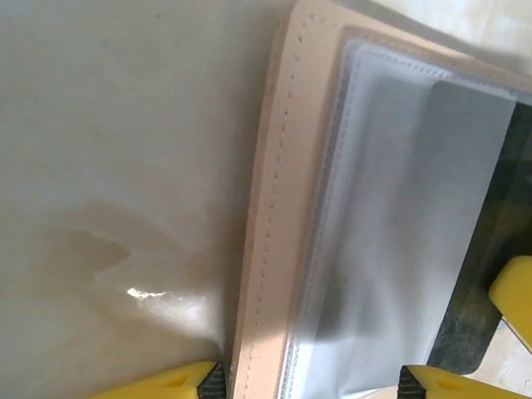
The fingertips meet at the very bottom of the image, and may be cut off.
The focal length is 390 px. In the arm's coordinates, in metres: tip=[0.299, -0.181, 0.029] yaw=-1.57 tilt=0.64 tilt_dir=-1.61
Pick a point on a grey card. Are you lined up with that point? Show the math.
Grey card: at (512, 198)
Where the gripper would land if lowered straight down: (295, 363)
Gap right in the image ≈ 0.069 m
Gap up in the image ≈ 0.033 m
Image right, in the arm's axes = (cos(yaw), sin(yaw)) = (cos(-1.57), sin(-1.57)) = (0.001, -1.000)
Image up, in the arm's axes = (-sin(yaw), cos(yaw)) = (1.000, 0.001)
Move = gap right * image right + gap up * image up = 0.069 * (0.001, -1.000) + 0.033 * (1.000, 0.001) = (0.033, -0.069) m
Target = tip + move = (0.299, -0.181) + (0.033, -0.069) = (0.332, -0.250) m
Length of the move = sqrt(0.033^2 + (-0.069)^2) = 0.076 m
Lined up (within 0.02 m)? 0.076 >= 0.02, so no
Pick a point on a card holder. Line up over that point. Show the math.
Card holder: at (259, 247)
Where the gripper would land if lowered straight down: (295, 363)
Gap right in the image ≈ -0.008 m
Gap up in the image ≈ 0.035 m
Image right, in the arm's axes = (cos(yaw), sin(yaw)) = (cos(-1.57), sin(-1.57)) = (0.001, -1.000)
Image up, in the arm's axes = (-sin(yaw), cos(yaw)) = (1.000, 0.001)
Move = gap right * image right + gap up * image up = -0.008 * (0.001, -1.000) + 0.035 * (1.000, 0.001) = (0.035, 0.008) m
Target = tip + move = (0.299, -0.181) + (0.035, 0.008) = (0.334, -0.173) m
Length of the move = sqrt(0.035^2 + 0.008^2) = 0.036 m
Lined up to begin with (within 0.02 m)? 0.036 >= 0.02, so no
